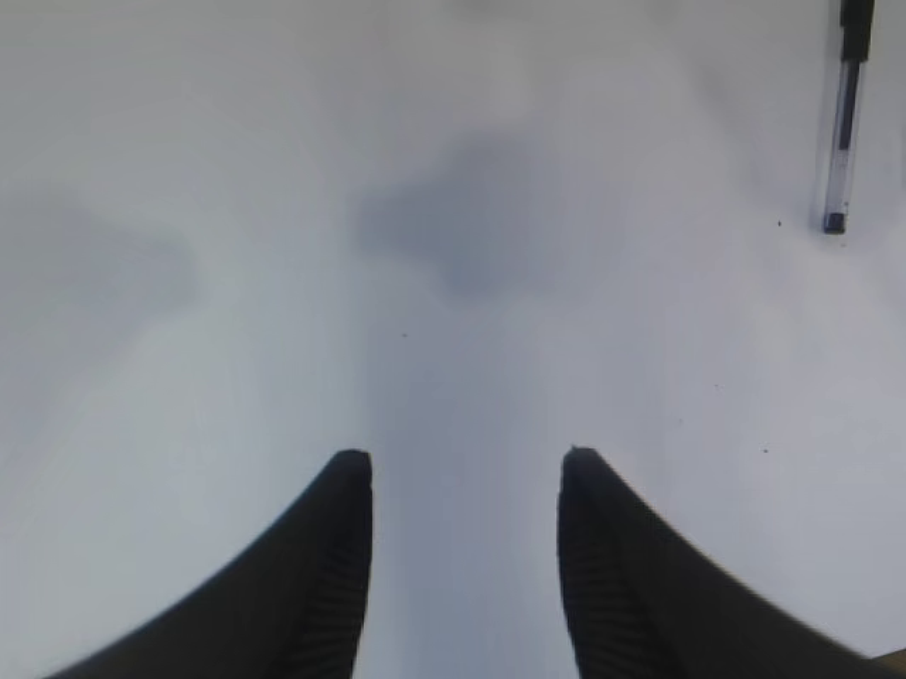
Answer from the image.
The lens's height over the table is 10.8 inches.
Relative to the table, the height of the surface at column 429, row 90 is 0.0 inches.
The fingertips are 6.2 inches off the table.
